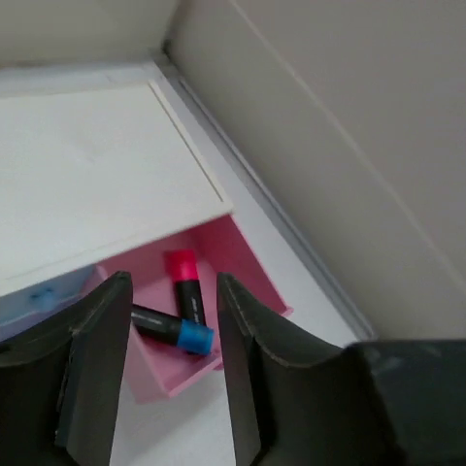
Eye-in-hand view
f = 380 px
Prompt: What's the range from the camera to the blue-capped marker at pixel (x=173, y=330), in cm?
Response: 35.2

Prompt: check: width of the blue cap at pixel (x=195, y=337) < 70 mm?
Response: yes

